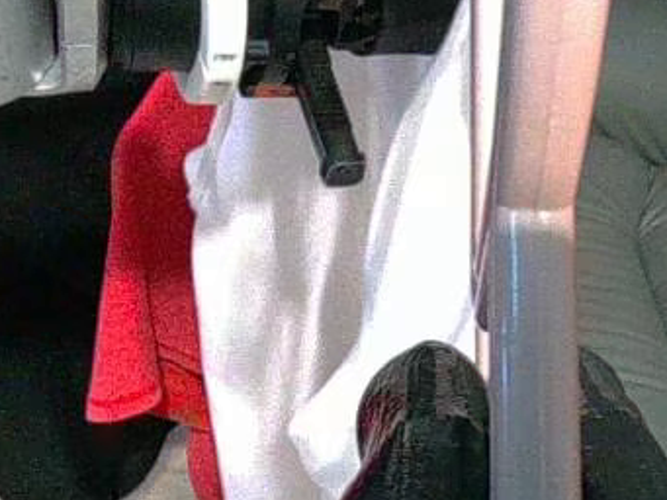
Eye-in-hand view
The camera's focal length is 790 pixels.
camera distance difference the point at x=98, y=393 vs the point at x=462, y=381: 39.4 cm
camera distance the point at x=233, y=282 minus the point at x=317, y=84: 11.8 cm
point-to-point distance the point at x=98, y=393–the point at x=462, y=381: 42.7 cm
the point at x=558, y=407 z distance from camera: 5.8 cm
direct distance the point at x=317, y=84–the point at x=229, y=81: 2.7 cm
nearest to cam (the point at x=495, y=209|the point at x=229, y=81): The point at x=495, y=209
the point at x=233, y=282 → the point at x=558, y=407 length: 30.7 cm
